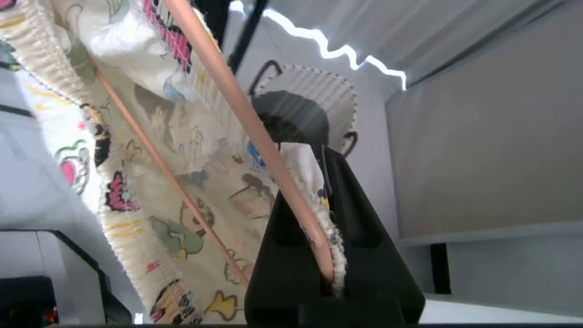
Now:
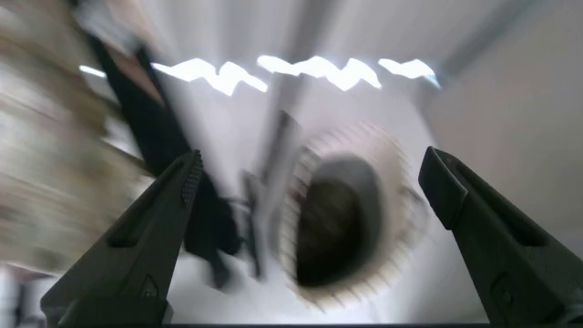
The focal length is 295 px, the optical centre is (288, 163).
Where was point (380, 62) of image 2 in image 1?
[367, 58]
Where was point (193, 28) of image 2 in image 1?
out of view
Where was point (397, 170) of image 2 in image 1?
[347, 119]
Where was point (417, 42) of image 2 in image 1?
[403, 48]
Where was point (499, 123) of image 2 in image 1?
[443, 133]
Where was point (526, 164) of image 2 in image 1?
[452, 171]
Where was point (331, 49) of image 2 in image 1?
[329, 23]
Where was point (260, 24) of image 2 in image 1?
out of view
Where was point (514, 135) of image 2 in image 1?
[450, 145]
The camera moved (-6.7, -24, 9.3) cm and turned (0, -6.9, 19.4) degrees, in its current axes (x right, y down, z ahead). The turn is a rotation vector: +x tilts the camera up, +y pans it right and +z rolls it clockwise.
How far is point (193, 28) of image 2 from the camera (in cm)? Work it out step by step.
Match in image 1: out of view, so can't triangulate
Estimated depth: about 114.4 cm
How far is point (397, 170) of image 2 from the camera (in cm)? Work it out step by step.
Match in image 1: (347, 119)
Lens distortion: small
Without the rotation = (347, 119) rotated by (0, 6.9, -19.4) degrees = (366, 94)
Shift in y = 94 - 170 = -76 px
Pixels from centre = 94 - 163 = -69 px
Depth = (focal length * move down - pixels from centre * move ahead) / shift = (295 * (-24) - (-69) * 9.3) / (-76) = (-7080 - (-641.7)) / (-76) = -6438.3 / (-76) = 84.7 cm
